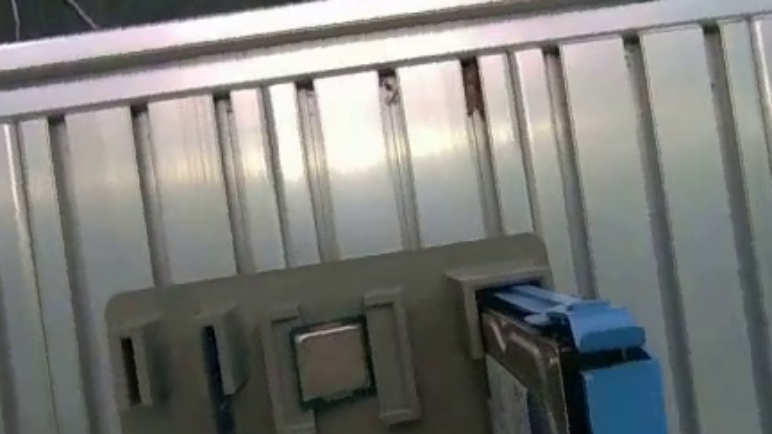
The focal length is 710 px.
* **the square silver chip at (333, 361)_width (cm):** 3
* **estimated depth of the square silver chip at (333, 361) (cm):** 32
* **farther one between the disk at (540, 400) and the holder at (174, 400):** holder
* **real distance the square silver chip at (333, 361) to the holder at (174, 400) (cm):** 8
